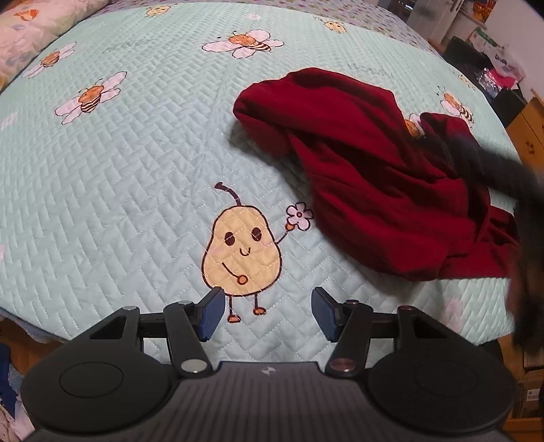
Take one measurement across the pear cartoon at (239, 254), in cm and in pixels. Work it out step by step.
Real span ≈ 6.9 cm
Edge pixels: (206, 249), (281, 261)
Span in pixels = √((281 − 206)² + (261 − 249)²) = 76 px
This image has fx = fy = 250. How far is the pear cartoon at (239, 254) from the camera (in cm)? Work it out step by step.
Distance from the camera = focal length × real span ÷ span in pixels = 250 × 6.9 ÷ 76 = 22.7 cm
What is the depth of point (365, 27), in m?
0.623
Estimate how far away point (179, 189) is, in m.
0.248
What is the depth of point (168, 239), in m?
0.223
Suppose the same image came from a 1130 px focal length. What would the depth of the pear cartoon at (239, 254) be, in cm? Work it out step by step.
Distance from the camera = focal length × real span ÷ span in pixels = 1130 × 6.9 ÷ 76 = 102.6 cm
